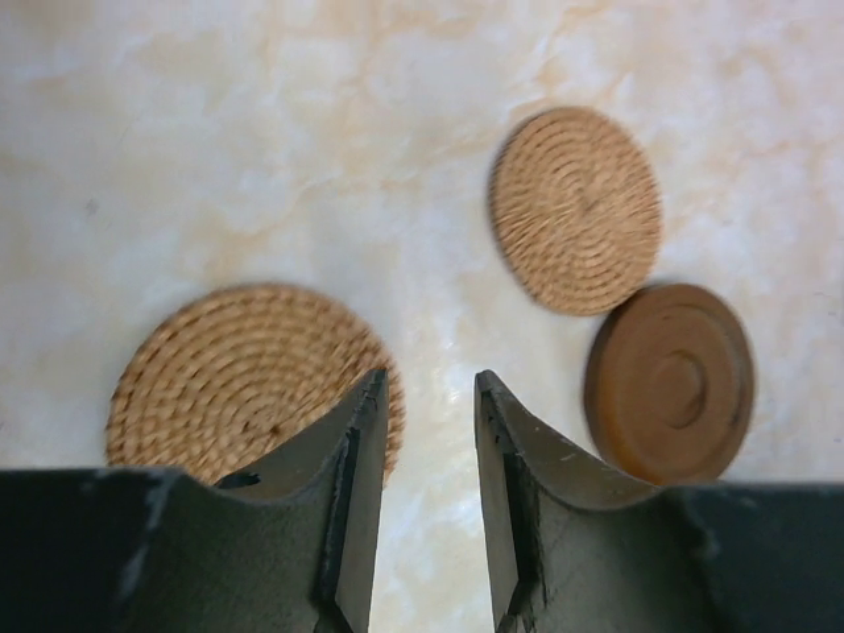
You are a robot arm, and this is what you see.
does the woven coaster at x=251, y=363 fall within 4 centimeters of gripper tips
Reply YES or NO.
NO.
